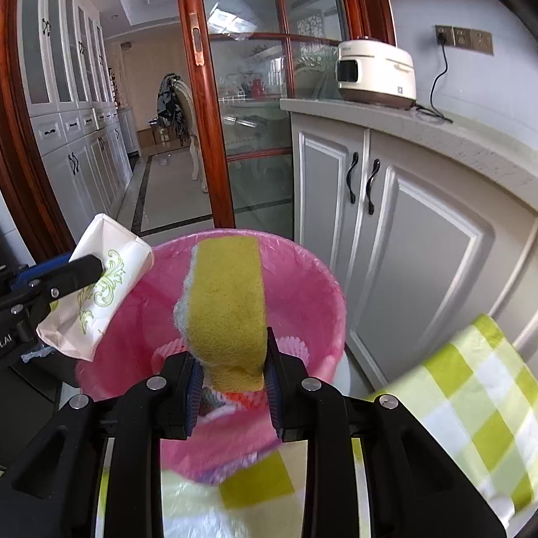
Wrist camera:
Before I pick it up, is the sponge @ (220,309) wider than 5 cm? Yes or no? No.
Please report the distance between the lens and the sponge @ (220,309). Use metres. It's roughly 0.075 m from the lens.
